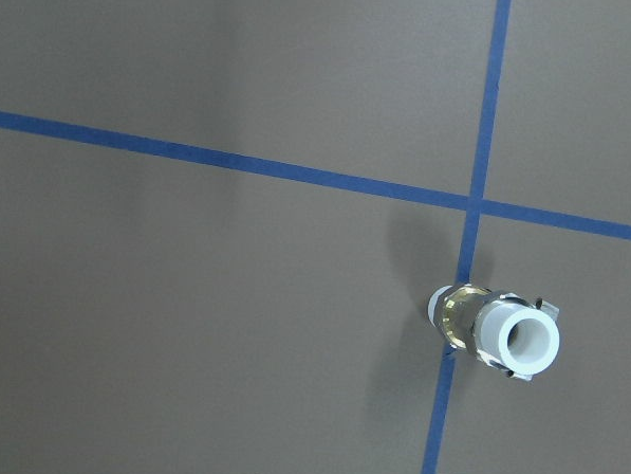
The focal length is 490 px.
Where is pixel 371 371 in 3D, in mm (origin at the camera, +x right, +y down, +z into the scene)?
(38, 92, 333)

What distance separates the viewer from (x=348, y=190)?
0.328 metres

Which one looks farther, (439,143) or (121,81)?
(439,143)

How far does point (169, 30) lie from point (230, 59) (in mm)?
42

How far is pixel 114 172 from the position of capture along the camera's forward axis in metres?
0.311

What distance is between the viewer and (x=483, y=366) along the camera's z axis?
13.47 inches

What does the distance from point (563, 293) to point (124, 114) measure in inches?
12.65

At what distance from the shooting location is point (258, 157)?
32.1 cm

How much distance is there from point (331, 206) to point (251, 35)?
4.83 inches

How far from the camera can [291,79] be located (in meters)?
0.322

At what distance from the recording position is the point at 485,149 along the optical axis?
33.7 cm

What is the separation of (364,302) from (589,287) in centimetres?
16.3

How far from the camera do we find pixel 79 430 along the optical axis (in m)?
0.314

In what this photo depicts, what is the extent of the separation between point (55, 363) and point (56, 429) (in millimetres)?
42

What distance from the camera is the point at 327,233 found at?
1.074ft

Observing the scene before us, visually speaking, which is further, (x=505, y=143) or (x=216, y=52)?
(x=505, y=143)

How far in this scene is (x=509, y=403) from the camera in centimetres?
34.5

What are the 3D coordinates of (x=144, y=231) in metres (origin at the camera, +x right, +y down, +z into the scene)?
(-0.110, -0.004, 0.315)

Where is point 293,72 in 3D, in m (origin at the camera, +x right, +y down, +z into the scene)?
(-0.015, -0.108, 0.322)

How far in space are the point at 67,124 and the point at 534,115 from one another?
1.016 ft

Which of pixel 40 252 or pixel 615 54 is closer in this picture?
pixel 40 252
